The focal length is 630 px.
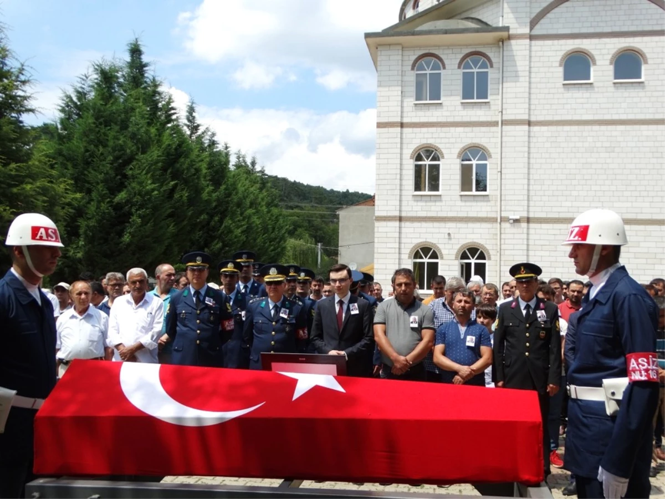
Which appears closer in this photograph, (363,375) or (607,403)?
(607,403)

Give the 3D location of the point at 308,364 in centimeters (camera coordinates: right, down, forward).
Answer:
(-15, 74, 401)

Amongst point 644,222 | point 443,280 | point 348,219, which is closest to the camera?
point 443,280

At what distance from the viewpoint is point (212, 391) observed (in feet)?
10.9

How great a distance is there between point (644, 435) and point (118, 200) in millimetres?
18771

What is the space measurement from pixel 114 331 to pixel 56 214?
11148 millimetres

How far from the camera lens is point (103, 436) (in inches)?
124

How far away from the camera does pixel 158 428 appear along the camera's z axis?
314 centimetres

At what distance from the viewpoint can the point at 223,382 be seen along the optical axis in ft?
11.1

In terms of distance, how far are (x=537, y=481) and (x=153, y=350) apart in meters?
4.96

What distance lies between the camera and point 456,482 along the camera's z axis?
120 inches

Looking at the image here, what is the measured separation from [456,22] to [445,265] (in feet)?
36.3

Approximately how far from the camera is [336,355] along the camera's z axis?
4020 mm

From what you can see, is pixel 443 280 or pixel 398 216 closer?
pixel 443 280

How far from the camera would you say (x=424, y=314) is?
6.18 meters

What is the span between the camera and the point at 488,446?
3029 mm

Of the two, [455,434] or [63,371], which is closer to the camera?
[455,434]

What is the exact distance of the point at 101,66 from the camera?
854 inches

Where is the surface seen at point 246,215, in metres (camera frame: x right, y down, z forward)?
(-4.74, -1.89, 34.69)

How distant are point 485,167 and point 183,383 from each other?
25159 mm

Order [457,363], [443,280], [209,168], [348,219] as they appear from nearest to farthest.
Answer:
[457,363] → [443,280] → [209,168] → [348,219]

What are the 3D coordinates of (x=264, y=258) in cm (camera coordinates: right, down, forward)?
(-424, 57, 3909)

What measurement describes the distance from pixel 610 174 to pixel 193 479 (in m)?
24.2
